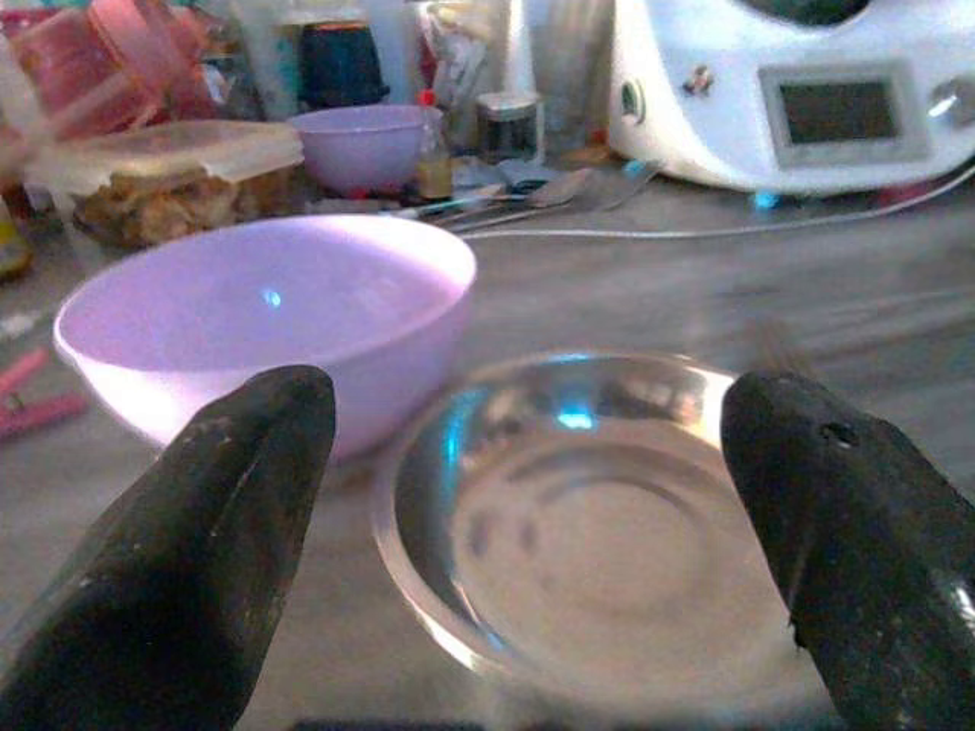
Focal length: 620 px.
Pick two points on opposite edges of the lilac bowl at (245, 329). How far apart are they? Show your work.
Physical size: about 12.4 cm
Edges: (54, 318), (456, 342)
Size in the image = sqrt((456 - 54)^2 + (342 - 318)^2) = 403 px
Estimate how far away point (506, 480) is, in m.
0.196
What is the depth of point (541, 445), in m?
0.207
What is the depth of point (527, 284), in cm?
35.3
